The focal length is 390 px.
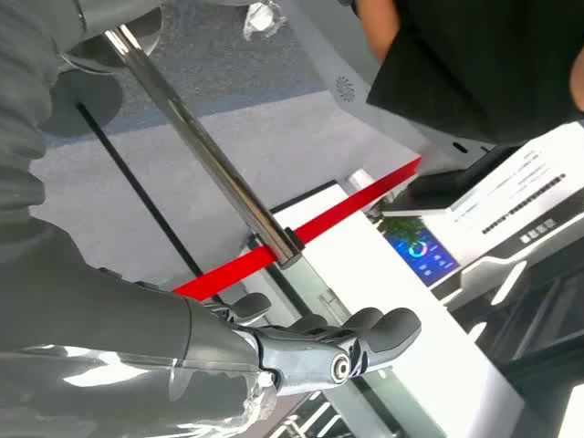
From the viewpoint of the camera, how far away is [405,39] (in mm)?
746

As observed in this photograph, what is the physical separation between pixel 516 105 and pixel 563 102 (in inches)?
2.77

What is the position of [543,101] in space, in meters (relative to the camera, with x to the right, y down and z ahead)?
(0.431, -0.201, 0.650)

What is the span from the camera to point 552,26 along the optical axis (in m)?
0.607

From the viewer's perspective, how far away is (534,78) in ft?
2.103

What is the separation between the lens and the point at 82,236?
75.35 inches

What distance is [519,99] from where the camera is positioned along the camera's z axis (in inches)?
26.15

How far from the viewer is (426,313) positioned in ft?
11.733

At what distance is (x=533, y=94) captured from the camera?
652 millimetres

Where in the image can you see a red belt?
[308,229]

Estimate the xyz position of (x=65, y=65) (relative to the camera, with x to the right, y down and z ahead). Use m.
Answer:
(-0.636, -0.433, 1.133)

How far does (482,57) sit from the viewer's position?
2.193 feet

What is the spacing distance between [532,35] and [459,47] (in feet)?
0.374
